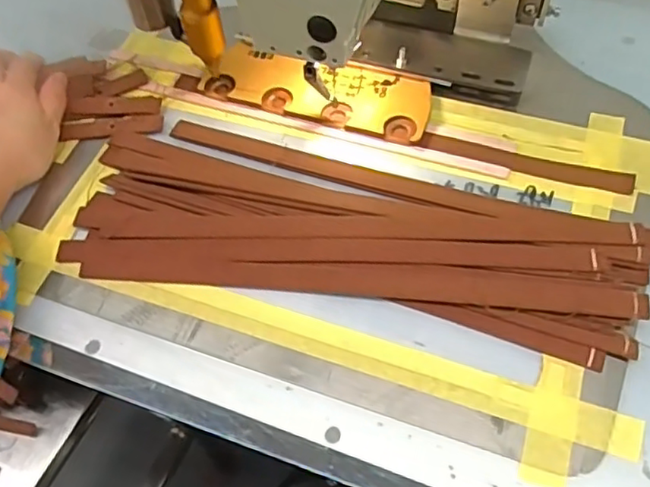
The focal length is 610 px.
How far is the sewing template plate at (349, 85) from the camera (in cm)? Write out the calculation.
Opposite edges: (204, 74), (426, 129)
Actual span ≈ 17.9 cm
Apparent span = √((426 − 204)² + (129 − 74)²) = 229 px
Depth = focal length × actual span / apparent span = 610 × 17.9 / 229 = 47.7 cm
